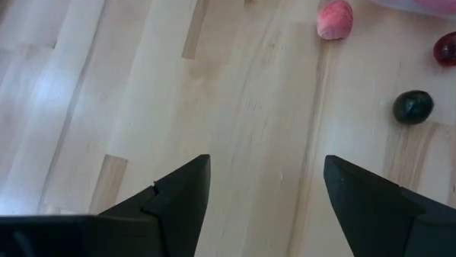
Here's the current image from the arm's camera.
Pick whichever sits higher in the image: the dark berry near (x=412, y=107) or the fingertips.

the dark berry near (x=412, y=107)

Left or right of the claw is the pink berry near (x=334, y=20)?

right

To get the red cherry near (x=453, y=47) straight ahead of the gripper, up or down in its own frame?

up

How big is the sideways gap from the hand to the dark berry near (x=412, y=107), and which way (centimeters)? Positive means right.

+10.4

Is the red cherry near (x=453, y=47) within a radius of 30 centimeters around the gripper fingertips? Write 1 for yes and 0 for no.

1

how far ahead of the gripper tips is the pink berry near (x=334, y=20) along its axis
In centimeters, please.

10.0

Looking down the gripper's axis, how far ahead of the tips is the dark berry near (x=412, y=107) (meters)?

0.064

